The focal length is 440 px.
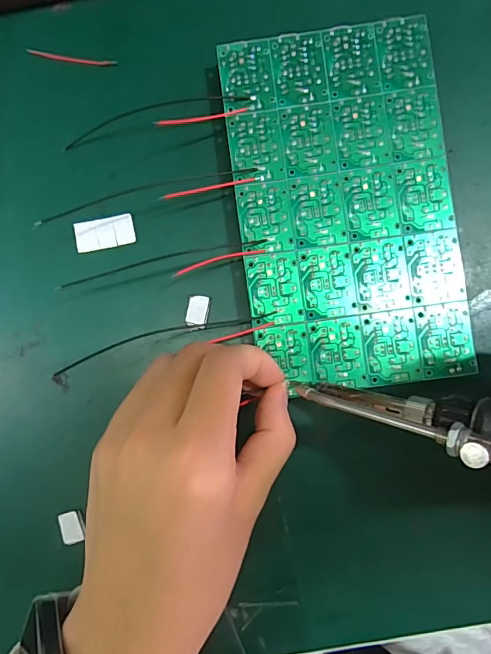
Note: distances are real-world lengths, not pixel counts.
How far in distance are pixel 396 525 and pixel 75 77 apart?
286 millimetres

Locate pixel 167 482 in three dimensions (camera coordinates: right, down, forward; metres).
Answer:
(-0.027, 0.053, 0.151)

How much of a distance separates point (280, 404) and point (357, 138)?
5.25 inches

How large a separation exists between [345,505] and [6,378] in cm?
18.6

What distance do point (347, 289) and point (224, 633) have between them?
0.18 metres

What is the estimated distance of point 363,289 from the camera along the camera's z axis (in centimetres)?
21.2

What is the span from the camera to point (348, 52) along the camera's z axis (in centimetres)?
21.5

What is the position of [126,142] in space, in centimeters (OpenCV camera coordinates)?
(-6.2, -9.6, 23.1)

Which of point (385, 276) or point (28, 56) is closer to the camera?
point (385, 276)

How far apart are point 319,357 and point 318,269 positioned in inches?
1.67

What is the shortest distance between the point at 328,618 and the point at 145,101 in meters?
0.28

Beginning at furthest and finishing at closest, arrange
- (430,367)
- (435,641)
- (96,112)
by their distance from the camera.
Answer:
(435,641) > (96,112) > (430,367)

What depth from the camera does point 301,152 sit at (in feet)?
0.71

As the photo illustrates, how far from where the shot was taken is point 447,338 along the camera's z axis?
209 mm

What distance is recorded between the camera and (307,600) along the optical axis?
0.724 ft

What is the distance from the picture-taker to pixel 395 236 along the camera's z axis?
0.696ft

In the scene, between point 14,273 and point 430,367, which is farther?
point 14,273

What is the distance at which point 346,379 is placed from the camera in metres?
0.21

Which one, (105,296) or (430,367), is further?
(105,296)

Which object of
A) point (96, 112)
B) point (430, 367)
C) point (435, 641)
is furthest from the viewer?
point (435, 641)

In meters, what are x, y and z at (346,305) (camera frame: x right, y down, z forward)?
(0.049, -0.010, 0.212)

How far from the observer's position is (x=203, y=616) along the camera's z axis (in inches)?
6.50

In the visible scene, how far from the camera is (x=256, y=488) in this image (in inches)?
7.04
